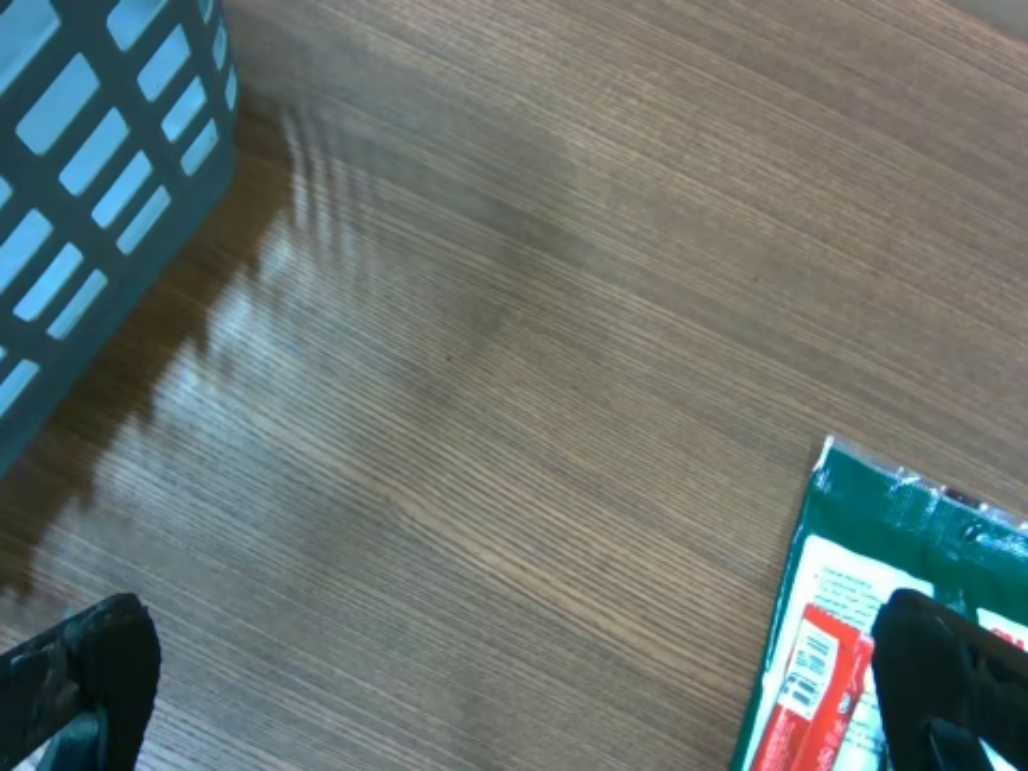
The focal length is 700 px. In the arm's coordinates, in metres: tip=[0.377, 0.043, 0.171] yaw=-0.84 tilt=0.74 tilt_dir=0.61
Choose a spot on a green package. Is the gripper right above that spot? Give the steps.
Green package: at (969, 555)
Where the gripper would land: (465, 603)
Offset right in the image ≈ 0.214 m
Offset up in the image ≈ 0.020 m
Image right, in the arm's axes = (cos(yaw), sin(yaw)) = (cos(-0.84), sin(-0.84)) = (0.667, -0.745)
Image up, in the arm's axes = (-sin(yaw), cos(yaw)) = (0.745, 0.667)
Move = offset right × image right + offset up × image up = 0.214 × (0.667, -0.745) + 0.020 × (0.745, 0.667) = (0.158, -0.146) m
Target = tip + move = (0.377, 0.043) + (0.158, -0.146) = (0.535, -0.103) m
Length of the move = √(0.158² + (-0.146)²) = 0.215 m
Lined up (within 0.02 m)? 0.215 ≥ 0.02, so no
